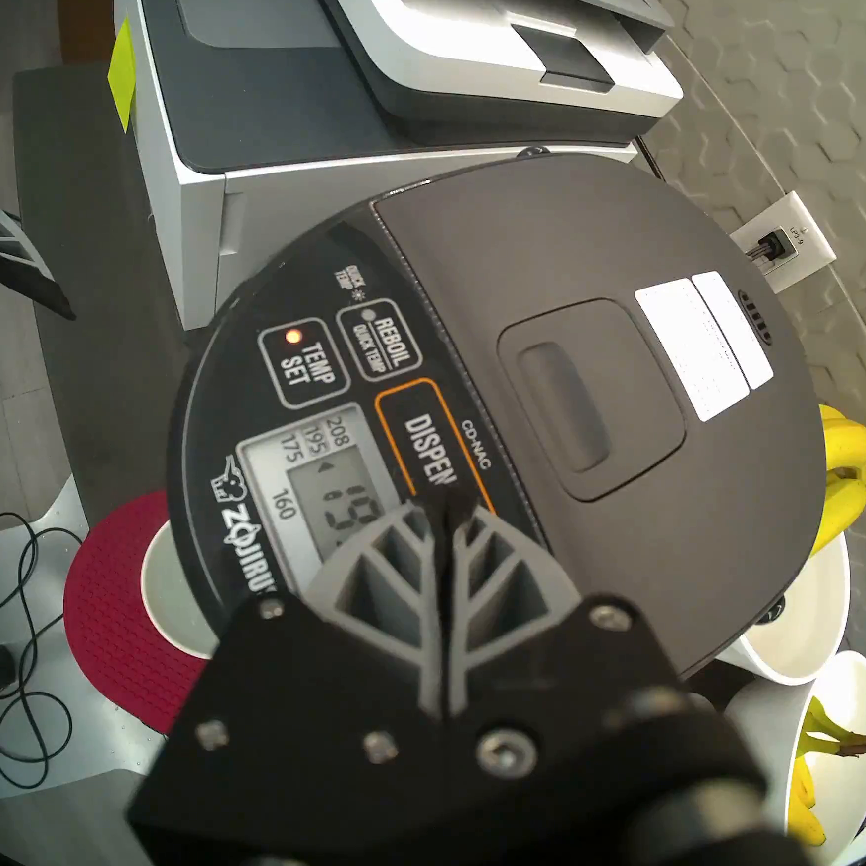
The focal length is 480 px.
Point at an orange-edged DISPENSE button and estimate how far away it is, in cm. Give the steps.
Location: (414, 414)
Opposite edges: (401, 468), (464, 441)
Span in the image = sqrt((464 - 401)^2 + (468 - 441)^2) = 69 px
Physical span ≈ 1.9 cm
Depth = focal length * physical span / span in the image = 480 * 1.9 / 69 = 13.2 cm
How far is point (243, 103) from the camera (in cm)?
26.9
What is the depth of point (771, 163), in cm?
41.3
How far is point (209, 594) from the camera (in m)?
0.099
